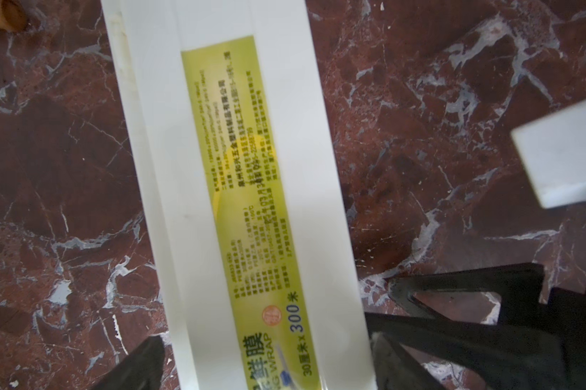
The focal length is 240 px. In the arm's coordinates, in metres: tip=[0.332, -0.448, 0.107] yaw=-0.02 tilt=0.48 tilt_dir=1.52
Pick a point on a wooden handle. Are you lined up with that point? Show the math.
Wooden handle: at (2, 14)
Spot straight below the gripper: (264, 283)
Offset right in the image: about -0.183 m
Offset up in the image: about 0.182 m
Image right, in the arm's axes = (cos(yaw), sin(yaw)) = (cos(-0.02), sin(-0.02)) = (1.000, -0.020)
Image up, in the arm's axes = (-sin(yaw), cos(yaw)) = (0.020, 1.000)
Move = offset right * image right + offset up * image up = -0.183 * (1.000, -0.020) + 0.182 * (0.020, 1.000) = (-0.179, 0.186) m
Goal = tip + move = (0.332, -0.448) + (-0.179, 0.186) = (0.153, -0.262) m
Distance to move = sqrt((-0.179)^2 + 0.186^2) = 0.258 m
Lined up (within 0.02 m)? 0.258 >= 0.02, so no
